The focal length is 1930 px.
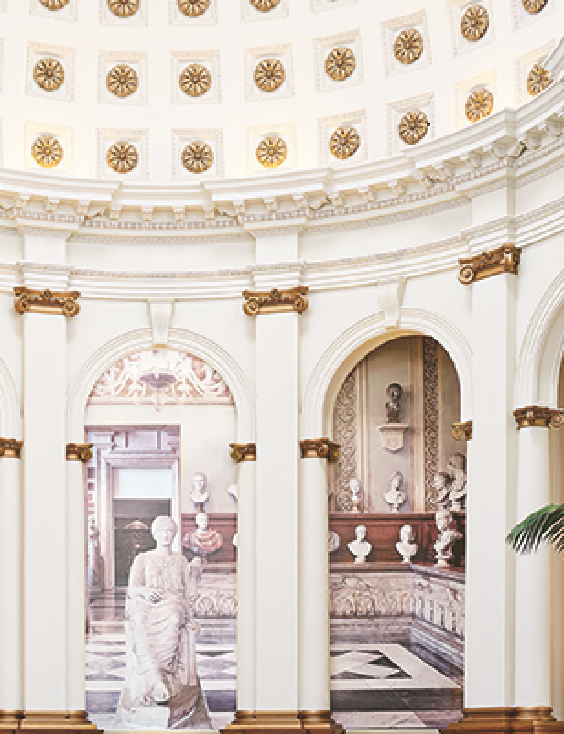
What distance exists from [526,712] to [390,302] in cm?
586

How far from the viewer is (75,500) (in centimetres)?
2668

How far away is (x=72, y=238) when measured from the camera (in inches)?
1081

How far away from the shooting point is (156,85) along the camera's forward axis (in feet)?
91.6

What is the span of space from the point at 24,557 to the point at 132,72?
722 centimetres

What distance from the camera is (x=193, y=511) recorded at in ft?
89.0

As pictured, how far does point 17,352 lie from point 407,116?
636 cm

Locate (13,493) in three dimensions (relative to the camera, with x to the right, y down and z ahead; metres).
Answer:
(-3.68, 1.73, 26.42)

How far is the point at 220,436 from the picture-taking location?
89.5ft

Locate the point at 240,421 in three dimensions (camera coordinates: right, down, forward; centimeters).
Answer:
(-58, 77, 2713)

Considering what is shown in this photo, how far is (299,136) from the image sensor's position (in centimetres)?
2770

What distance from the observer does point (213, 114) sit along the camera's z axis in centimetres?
2797

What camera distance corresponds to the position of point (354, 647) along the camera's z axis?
87.4 feet

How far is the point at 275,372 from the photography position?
27.0m

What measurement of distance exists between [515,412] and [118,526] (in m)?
6.07

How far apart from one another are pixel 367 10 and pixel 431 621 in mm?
8505

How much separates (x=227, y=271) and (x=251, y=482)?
307cm

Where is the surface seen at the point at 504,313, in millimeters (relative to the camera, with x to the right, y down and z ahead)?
(2831, -684, 24834)
